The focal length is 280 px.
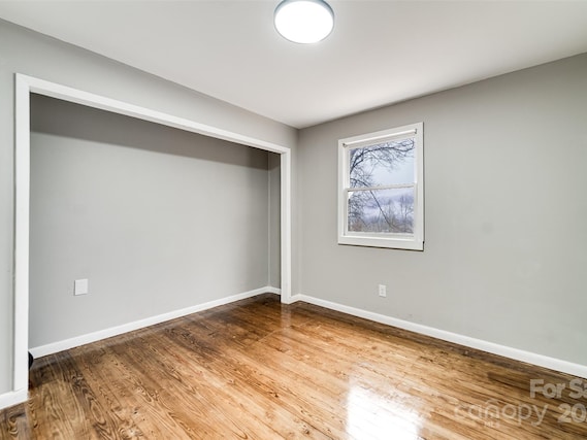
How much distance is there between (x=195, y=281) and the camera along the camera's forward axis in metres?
3.59

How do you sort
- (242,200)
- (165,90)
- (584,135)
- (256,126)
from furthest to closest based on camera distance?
(242,200) → (256,126) → (165,90) → (584,135)

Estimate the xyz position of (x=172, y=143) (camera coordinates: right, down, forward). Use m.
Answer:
(-1.42, -0.91, 3.37)

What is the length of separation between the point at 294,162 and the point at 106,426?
3.27 m

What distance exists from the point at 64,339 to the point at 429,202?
12.1 ft

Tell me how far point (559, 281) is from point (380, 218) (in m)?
1.65

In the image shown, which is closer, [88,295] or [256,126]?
[88,295]

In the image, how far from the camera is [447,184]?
8.76 ft

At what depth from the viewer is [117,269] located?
294cm

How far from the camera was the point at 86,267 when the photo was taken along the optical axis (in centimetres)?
274

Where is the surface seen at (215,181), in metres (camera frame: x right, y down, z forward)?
(-1.04, -0.51, 3.78)

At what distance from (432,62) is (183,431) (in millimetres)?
3075

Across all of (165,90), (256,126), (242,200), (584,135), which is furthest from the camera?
(242,200)

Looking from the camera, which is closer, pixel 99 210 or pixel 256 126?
pixel 99 210

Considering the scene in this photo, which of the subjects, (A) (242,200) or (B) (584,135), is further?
(A) (242,200)

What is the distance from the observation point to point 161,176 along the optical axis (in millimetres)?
3274

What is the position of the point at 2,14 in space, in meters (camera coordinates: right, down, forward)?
(-1.81, -1.29, 1.83)

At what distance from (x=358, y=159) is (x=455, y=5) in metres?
1.96

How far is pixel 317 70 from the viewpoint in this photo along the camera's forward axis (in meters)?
2.37

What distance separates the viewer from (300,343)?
2672 millimetres

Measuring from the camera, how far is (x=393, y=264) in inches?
120

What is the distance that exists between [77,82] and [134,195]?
1.19m

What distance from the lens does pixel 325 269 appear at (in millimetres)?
3733
